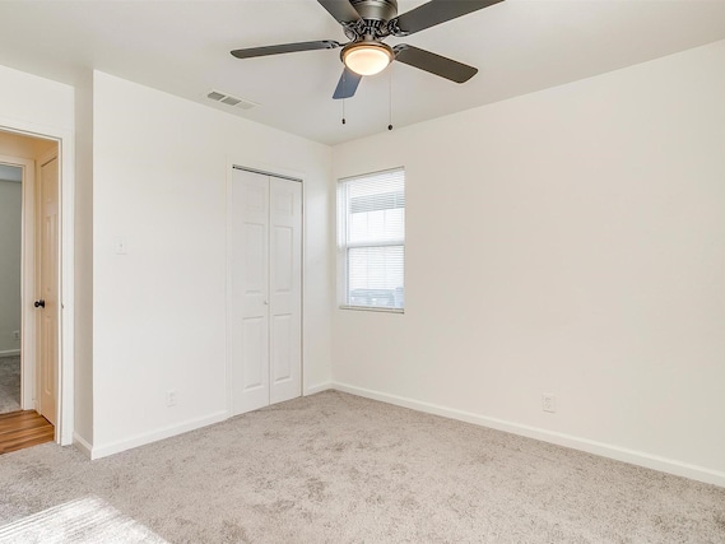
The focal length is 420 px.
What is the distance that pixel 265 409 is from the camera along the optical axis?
3706mm

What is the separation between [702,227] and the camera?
2.54 metres

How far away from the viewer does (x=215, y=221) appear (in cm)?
339

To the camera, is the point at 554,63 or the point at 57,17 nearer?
the point at 57,17

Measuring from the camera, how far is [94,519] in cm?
202

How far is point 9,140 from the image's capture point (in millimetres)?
3351

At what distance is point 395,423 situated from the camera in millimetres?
3407

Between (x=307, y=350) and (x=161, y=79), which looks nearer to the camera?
(x=161, y=79)

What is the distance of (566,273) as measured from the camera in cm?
300

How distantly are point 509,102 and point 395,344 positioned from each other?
2.21 metres

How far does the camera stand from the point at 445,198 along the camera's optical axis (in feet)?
11.7

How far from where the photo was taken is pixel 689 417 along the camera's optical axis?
8.45ft

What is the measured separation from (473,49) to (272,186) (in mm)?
2096

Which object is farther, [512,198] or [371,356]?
[371,356]

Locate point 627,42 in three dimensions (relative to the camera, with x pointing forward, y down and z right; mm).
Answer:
(2440, -1287, 1485)

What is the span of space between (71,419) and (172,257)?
4.39 feet

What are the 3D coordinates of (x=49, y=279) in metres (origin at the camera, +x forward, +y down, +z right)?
(3.35, 0.06, -2.55)

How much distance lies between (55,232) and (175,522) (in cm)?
239

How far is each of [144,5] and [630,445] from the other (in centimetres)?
372

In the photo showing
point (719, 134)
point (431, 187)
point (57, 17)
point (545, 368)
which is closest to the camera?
point (57, 17)

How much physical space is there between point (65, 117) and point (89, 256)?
3.36 feet

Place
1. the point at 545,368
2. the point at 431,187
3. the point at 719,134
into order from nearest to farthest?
1. the point at 719,134
2. the point at 545,368
3. the point at 431,187

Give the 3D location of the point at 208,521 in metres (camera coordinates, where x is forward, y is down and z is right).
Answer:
(2.03, 1.21, -0.75)
